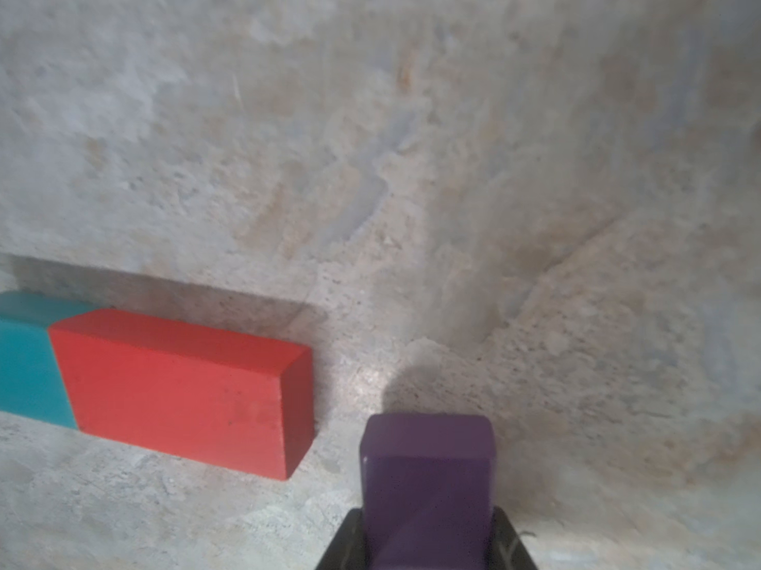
| distance camera to the purple block located at [426, 455] | 3 inches |
| dist the purple block located at [426, 455] to the teal block located at [21, 356] | 4 inches |
